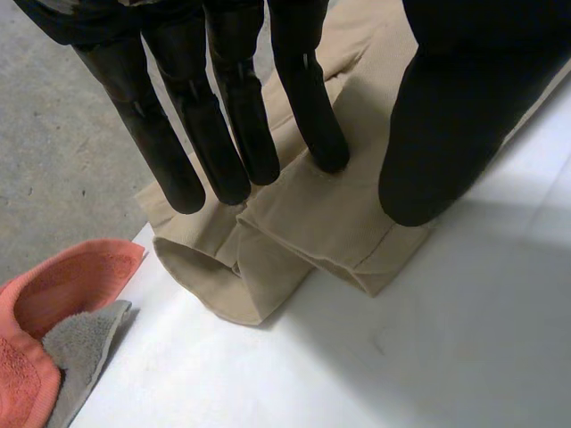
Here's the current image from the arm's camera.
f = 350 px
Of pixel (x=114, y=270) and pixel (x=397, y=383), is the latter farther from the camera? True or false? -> false
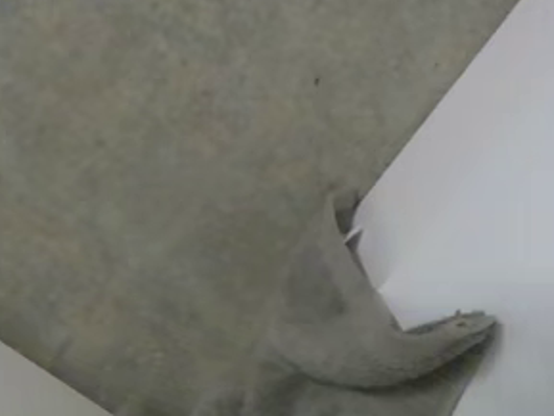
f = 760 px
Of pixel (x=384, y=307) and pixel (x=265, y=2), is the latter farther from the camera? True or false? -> true
